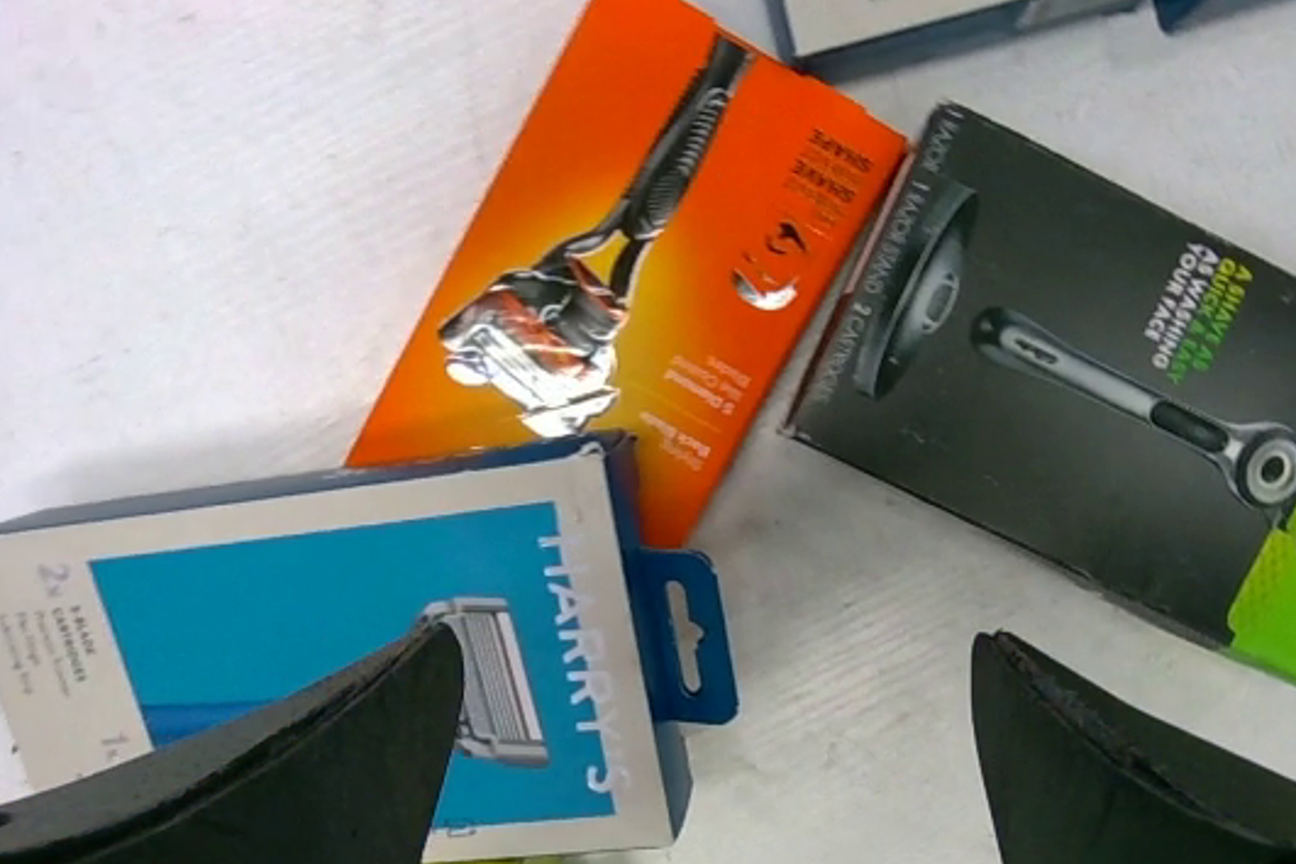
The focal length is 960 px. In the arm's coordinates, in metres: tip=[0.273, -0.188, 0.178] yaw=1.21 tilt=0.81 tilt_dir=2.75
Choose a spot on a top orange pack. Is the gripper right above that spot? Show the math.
Top orange pack: at (677, 206)
Spot straight below the gripper: (729, 550)
Error right in the image ≈ -0.015 m
Error up in the image ≈ 0.102 m
Image right, in the arm's axes = (cos(yaw), sin(yaw)) = (cos(1.21), sin(1.21)) = (0.353, 0.936)
Image up, in the arm's axes = (-sin(yaw), cos(yaw)) = (-0.936, 0.353)
Move = error right · image right + error up · image up = -0.015 · (0.353, 0.936) + 0.102 · (-0.936, 0.353) = (-0.101, 0.022) m
Target = tip + move = (0.273, -0.188) + (-0.101, 0.022) = (0.172, -0.166) m
Distance to move = √((-0.101)² + 0.022²) = 0.103 m
Lined up (within 0.02 m)? 0.103 ≥ 0.02, so no
